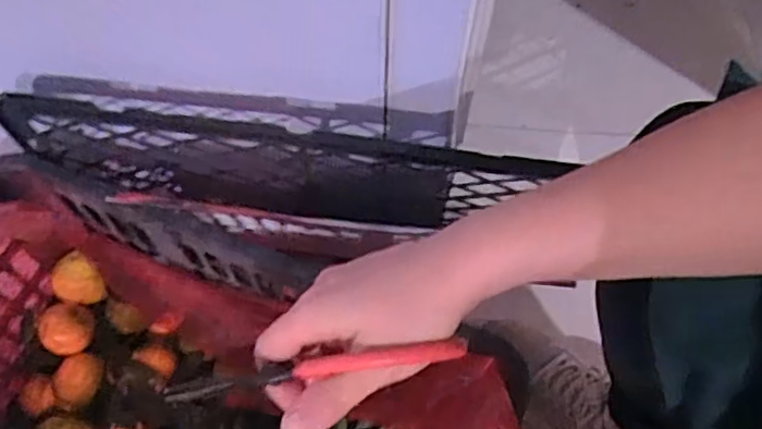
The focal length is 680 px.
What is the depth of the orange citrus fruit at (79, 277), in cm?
69.0
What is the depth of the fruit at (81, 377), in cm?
68.9
